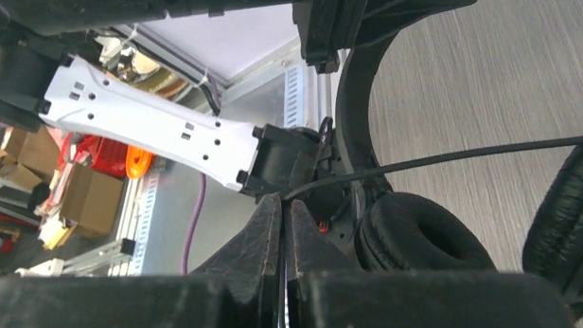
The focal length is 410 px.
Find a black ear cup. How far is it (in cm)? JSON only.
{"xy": [415, 237], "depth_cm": 18.0}
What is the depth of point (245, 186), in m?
0.391
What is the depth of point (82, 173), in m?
2.638
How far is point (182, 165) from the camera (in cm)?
78.5
